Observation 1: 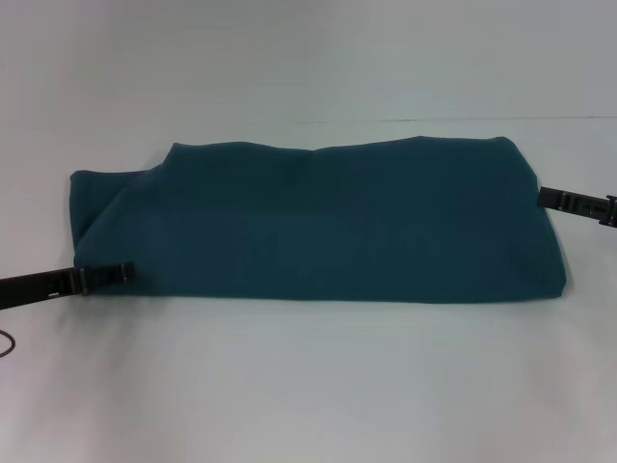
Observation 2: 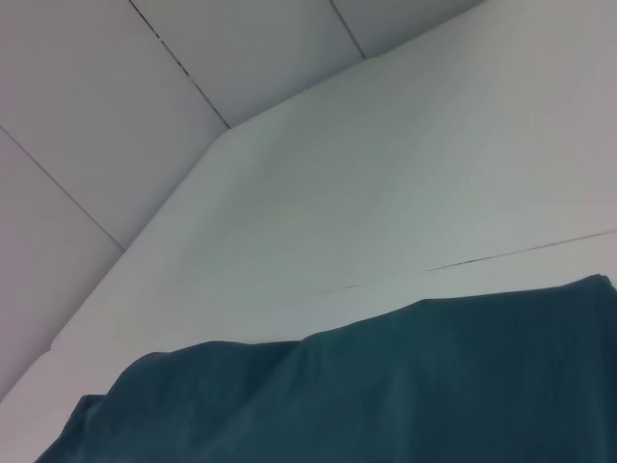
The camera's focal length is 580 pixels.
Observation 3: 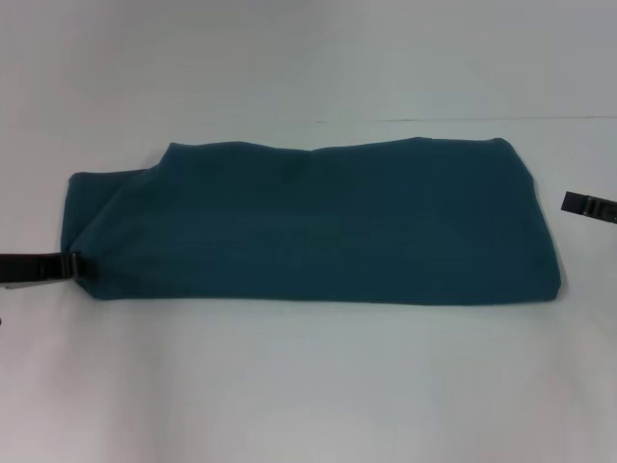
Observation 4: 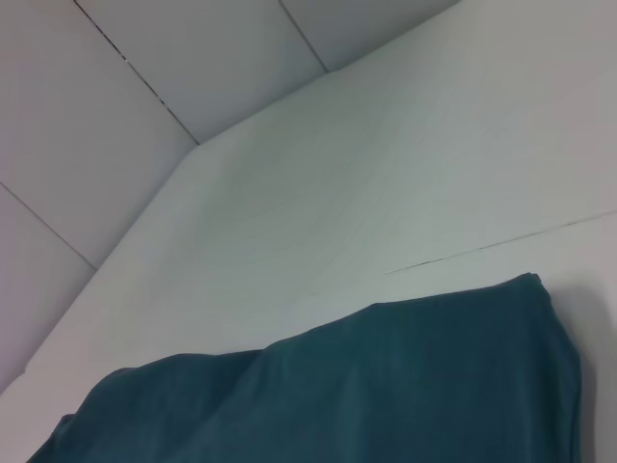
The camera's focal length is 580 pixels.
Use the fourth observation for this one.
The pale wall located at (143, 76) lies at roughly 120 cm from the camera.
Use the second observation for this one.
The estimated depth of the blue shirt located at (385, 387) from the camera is 39 cm.
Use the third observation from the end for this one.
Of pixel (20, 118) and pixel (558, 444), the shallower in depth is pixel (558, 444).
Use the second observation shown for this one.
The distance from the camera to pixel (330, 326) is 50 cm.
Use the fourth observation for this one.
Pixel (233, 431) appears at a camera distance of 45 cm.
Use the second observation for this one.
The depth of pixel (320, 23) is 101 cm.
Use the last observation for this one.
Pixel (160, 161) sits 122 cm from the camera.
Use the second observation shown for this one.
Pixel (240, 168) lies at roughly 100 cm from the camera.
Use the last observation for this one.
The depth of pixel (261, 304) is 59 cm.
